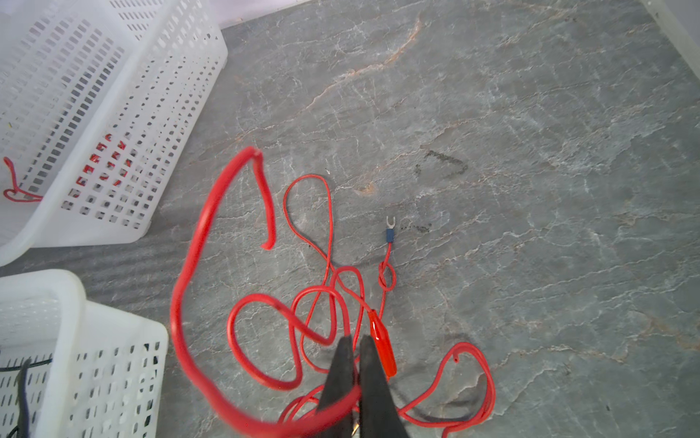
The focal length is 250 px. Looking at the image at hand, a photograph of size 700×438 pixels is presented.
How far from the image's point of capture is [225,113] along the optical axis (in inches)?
12.83

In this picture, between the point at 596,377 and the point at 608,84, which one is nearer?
the point at 596,377

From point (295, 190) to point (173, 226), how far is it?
152 millimetres

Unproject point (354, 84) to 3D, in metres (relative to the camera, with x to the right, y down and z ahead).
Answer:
(0.001, -0.142, 0.297)

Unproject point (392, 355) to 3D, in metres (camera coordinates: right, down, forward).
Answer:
(0.031, 0.106, 0.192)

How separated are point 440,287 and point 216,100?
1.166 feet

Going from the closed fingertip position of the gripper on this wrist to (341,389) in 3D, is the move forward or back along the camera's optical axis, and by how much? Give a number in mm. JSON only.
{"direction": "back", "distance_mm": 28}

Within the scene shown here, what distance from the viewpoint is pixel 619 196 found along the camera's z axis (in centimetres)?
20.2

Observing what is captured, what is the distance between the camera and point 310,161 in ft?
0.900

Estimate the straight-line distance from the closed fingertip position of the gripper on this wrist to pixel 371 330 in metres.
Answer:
0.106

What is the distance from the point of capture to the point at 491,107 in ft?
0.823

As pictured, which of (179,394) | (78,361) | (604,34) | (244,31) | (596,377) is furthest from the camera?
(244,31)

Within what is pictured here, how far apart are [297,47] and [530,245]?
352 millimetres

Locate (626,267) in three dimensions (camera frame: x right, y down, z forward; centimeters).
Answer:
(20.7, 4.1, 18.6)

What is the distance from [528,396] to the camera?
0.174 m

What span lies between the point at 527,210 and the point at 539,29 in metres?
0.201

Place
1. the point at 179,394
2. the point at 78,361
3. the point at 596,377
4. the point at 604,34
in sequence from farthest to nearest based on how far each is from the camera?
1. the point at 604,34
2. the point at 179,394
3. the point at 596,377
4. the point at 78,361

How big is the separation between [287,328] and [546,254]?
0.228 meters

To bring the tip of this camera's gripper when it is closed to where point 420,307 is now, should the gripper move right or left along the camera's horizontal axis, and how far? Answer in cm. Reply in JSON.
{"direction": "right", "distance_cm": 5.7}

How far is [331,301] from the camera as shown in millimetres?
221

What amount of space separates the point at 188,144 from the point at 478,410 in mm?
401

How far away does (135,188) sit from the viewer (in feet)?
0.837

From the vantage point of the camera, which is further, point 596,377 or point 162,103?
point 162,103

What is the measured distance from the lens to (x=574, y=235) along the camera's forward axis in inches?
7.88

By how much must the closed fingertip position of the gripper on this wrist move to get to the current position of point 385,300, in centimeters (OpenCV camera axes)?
(2.9, 2.2, 11.9)

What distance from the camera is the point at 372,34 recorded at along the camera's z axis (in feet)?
1.040

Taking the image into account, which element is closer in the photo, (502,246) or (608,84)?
(502,246)
